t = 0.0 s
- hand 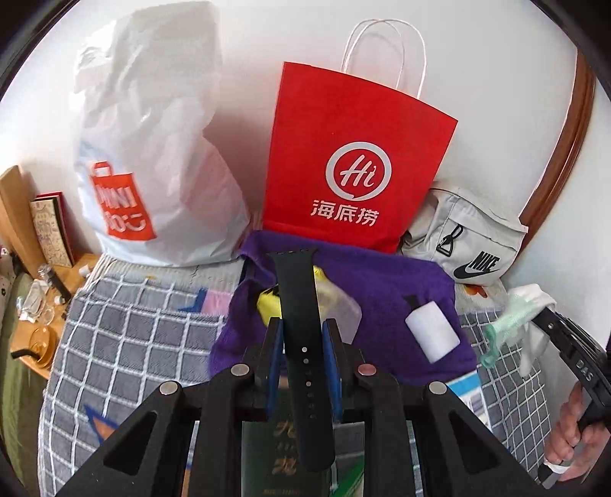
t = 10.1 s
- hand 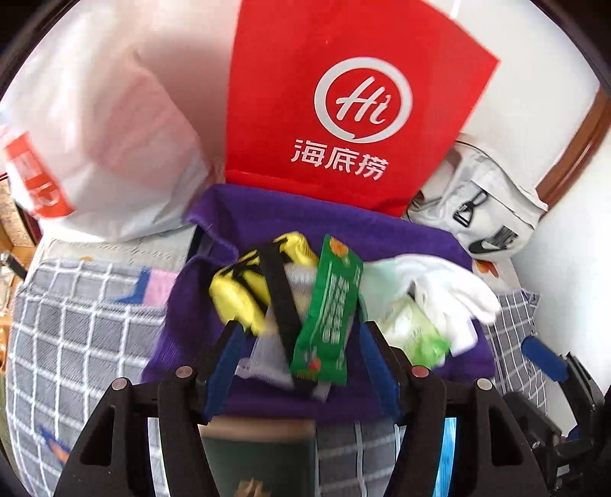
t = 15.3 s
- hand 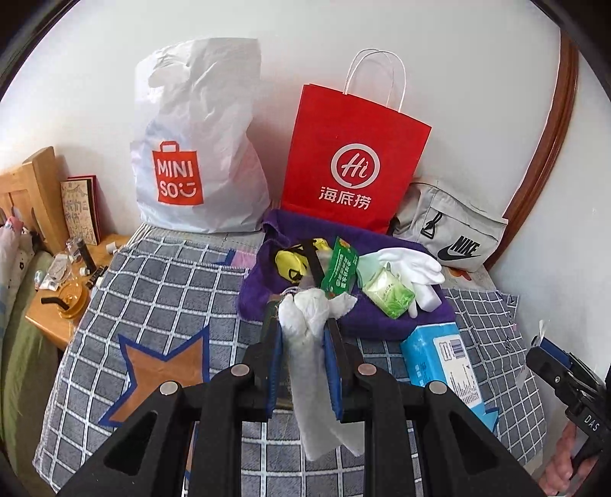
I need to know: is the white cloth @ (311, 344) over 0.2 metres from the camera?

no

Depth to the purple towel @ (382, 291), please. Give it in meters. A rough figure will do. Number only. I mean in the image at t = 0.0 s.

0.35

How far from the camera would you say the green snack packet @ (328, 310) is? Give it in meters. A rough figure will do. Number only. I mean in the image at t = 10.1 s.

0.19

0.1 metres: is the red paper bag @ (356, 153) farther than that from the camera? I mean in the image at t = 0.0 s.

yes

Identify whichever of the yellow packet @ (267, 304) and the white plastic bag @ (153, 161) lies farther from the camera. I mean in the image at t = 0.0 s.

yellow packet

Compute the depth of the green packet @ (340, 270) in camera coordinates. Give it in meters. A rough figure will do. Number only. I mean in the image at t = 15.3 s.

0.37

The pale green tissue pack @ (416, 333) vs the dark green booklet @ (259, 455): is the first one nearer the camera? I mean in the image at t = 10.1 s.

no

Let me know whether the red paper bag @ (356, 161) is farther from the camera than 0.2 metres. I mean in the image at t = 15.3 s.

yes

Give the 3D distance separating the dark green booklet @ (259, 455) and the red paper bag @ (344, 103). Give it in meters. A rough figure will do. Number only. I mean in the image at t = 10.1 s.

0.26

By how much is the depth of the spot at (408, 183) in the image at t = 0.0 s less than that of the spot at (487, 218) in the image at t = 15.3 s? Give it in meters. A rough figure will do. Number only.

0.15

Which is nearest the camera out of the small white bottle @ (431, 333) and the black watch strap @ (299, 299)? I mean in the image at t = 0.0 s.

black watch strap

